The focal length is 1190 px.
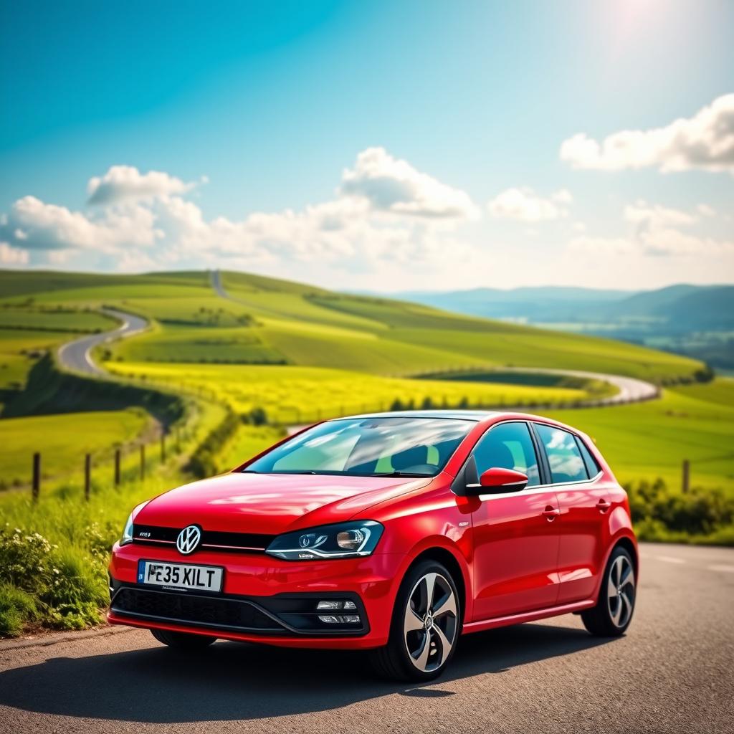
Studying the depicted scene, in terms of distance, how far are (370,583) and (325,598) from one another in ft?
0.86

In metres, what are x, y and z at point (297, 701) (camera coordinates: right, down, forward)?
(-0.38, 1.80, 6.41)

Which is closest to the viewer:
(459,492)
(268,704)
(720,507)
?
(268,704)

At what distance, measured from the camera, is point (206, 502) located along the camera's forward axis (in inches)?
275

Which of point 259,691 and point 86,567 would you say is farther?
point 86,567

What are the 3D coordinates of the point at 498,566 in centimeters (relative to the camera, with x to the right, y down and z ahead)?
(86, 130, 776)

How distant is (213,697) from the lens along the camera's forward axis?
6.40m

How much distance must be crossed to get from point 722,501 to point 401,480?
2740cm

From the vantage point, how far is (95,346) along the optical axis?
252 feet

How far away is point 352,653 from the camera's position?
790 cm

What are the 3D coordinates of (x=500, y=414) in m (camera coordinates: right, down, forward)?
(0.97, 0.35, 8.63)

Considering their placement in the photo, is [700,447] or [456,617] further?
[700,447]

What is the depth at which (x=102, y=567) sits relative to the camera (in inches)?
370

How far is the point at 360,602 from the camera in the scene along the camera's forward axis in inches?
257

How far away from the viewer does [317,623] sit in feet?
21.4

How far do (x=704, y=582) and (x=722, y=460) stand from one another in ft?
200

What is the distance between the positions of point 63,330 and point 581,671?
71023mm

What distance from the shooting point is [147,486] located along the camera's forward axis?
54.5 ft

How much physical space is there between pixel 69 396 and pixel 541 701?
55.8 meters

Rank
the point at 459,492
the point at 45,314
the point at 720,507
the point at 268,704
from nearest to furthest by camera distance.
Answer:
the point at 268,704, the point at 459,492, the point at 720,507, the point at 45,314

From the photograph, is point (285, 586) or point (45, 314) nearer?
point (285, 586)

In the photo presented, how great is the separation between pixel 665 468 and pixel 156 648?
2480 inches

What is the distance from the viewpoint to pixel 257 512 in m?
6.73
